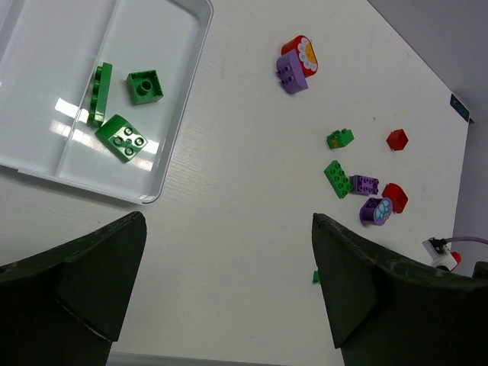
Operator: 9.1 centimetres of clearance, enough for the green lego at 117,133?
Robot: yep
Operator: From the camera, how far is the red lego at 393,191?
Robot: 60 centimetres
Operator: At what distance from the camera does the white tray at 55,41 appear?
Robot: 32 centimetres
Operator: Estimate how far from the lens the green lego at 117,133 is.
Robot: 33 centimetres
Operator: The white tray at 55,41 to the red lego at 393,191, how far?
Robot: 61 centimetres
